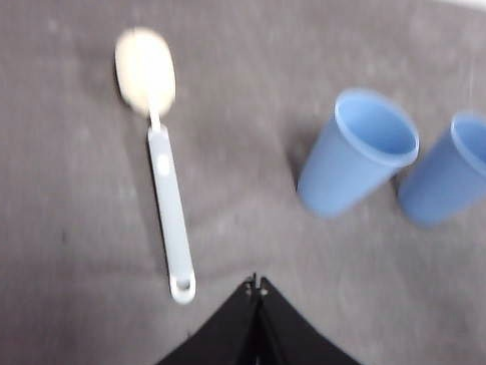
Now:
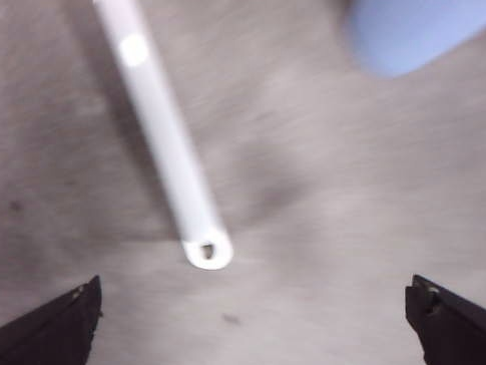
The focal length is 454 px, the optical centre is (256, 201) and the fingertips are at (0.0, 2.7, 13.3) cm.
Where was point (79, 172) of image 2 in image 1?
[110, 225]
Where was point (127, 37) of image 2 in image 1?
[161, 156]
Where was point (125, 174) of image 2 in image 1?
[140, 232]
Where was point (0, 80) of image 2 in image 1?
[75, 168]
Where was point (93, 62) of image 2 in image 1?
[134, 170]
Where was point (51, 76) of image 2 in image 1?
[107, 172]
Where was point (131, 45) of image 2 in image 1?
[162, 162]
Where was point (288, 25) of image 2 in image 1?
[261, 174]
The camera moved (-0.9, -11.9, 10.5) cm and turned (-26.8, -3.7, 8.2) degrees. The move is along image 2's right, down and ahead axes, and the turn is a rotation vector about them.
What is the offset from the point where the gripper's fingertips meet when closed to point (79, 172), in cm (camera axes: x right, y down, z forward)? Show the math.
Same point in image 1: (110, 225)
Lens distortion: small
Corrected for the turn = (110, 225) rotated by (26.8, 3.7, -8.2) degrees = (121, 24)
Shift in y = 24 - 172 = -148 px
Pixels from centre = 24 - 201 = -177 px
Depth = (focal length * move down - pixels from centre * move ahead) / shift = (454 * (-11.9) - (-177) * 10.5) / (-148) = (-5402.6 - (-1858.5)) / (-148) = -3544.1 / (-148) = 23.9 cm
Right of the camera = (x - centre x) * depth / focal length = (79 - 256) * 23.9 / 454 = -9.3 cm
Down from the camera = (y - centre y) * depth / focal length = (172 - 201) * 23.9 / 454 = -1.5 cm
From the fingertips = (right, down, depth) - fingertips = (-9.3, -1.5, 23.9) - (0.0, 2.7, 13.3) = (-9.3, -4.2, 10.6) cm
If I closed now, would that point be between the fingertips? no
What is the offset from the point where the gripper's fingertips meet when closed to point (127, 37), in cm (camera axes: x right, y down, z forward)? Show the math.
Same point in image 1: (161, 156)
Lens distortion: small
Corrected for the turn = (161, 156) rotated by (26.8, 3.7, -8.2) degrees = (155, -69)
Shift in y = -69 - 37 = -106 px
Pixels from centre = -69 - 201 = -270 px
Depth = (focal length * move down - pixels from centre * move ahead) / shift = (454 * (-11.9) - (-270) * 10.5) / (-106) = (-5402.6 - (-2835)) / (-106) = -2567.6 / (-106) = 24.2 cm
Right of the camera = (x - centre x) * depth / focal length = (127 - 256) * 24.2 / 454 = -6.9 cm
Down from the camera = (y - centre y) * depth / focal length = (37 - 201) * 24.2 / 454 = -8.7 cm
From the fingertips = (right, down, depth) - fingertips = (-6.9, -8.7, 24.2) - (0.0, 2.7, 13.3) = (-6.9, -11.4, 10.9) cm
If I closed now, would that point be between the fingertips? no
